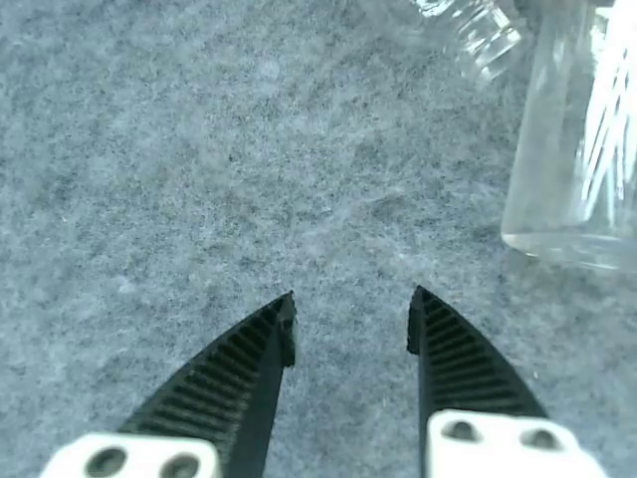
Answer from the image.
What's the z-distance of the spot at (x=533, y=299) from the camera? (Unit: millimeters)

128

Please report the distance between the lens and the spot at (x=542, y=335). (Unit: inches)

5.0

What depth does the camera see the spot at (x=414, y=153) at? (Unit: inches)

5.4

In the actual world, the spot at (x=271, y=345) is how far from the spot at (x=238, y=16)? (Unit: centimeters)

11.0

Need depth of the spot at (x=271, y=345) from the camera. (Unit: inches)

4.2

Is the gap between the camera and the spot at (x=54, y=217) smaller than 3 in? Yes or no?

no

